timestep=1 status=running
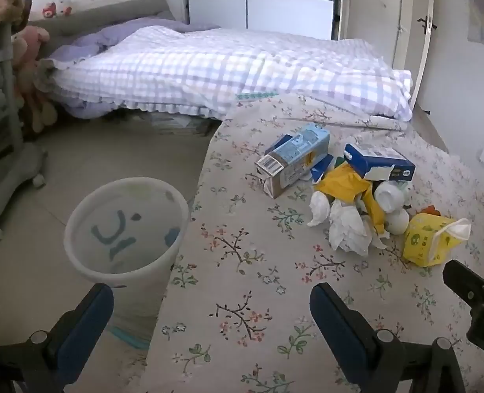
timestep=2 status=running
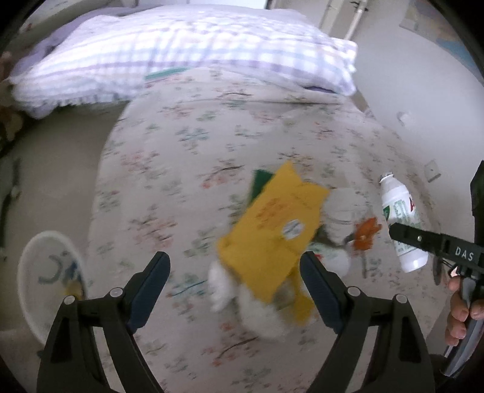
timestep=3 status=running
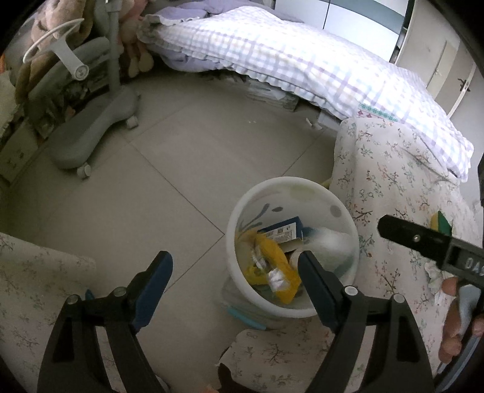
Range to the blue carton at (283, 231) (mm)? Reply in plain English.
The blue carton at (283, 231) lies at roughly 291 millimeters from the camera.
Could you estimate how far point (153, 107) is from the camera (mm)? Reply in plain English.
Judging by eye, point (153, 107) is 779 millimeters from the camera.
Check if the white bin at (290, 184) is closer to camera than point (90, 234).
yep
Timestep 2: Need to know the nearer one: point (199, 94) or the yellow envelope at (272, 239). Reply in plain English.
Comparing point (199, 94) and the yellow envelope at (272, 239), the smaller distance from the camera belongs to the yellow envelope at (272, 239).
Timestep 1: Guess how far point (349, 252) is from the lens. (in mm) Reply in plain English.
The photo places point (349, 252) at a depth of 257 millimeters.
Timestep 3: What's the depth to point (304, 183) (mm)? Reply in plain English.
From where the picture was taken, point (304, 183) is about 245 millimeters away.
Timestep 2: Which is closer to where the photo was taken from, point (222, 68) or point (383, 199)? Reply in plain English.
Looking at point (222, 68) and point (383, 199), what sits nearer the lens is point (383, 199).
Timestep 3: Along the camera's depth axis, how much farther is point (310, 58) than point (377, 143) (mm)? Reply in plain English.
The distance from the camera to point (310, 58) exceeds that to point (377, 143) by 96 millimeters.
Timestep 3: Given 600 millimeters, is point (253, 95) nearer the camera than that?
nope
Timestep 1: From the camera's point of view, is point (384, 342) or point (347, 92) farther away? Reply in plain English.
Measured from the camera, the farther of point (347, 92) and point (384, 342) is point (347, 92).
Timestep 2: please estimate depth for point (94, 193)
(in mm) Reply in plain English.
Seen from the camera, point (94, 193) lies at a depth of 189 millimeters.
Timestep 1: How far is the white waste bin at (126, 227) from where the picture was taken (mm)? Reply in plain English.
The photo places the white waste bin at (126, 227) at a depth of 400 millimeters.
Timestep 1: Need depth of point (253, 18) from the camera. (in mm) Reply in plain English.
Along the camera's viewing axis, point (253, 18) is 1944 millimeters out.
